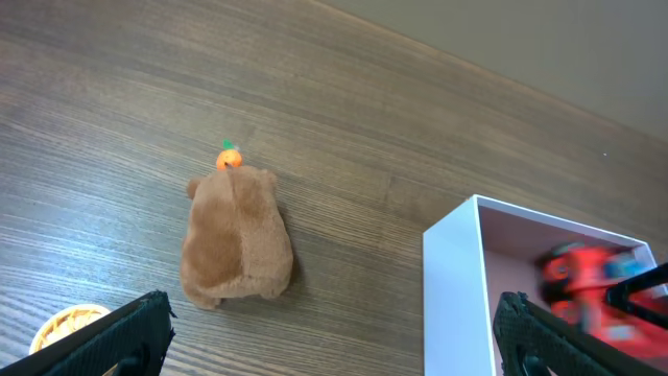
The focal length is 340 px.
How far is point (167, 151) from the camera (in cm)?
33.0
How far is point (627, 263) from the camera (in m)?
0.322
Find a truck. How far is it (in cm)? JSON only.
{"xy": [590, 287], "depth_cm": 31.3}
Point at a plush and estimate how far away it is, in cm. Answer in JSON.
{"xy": [235, 240], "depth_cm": 21.9}
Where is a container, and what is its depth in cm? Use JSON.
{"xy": [449, 292], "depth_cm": 29.3}
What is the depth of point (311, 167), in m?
0.368
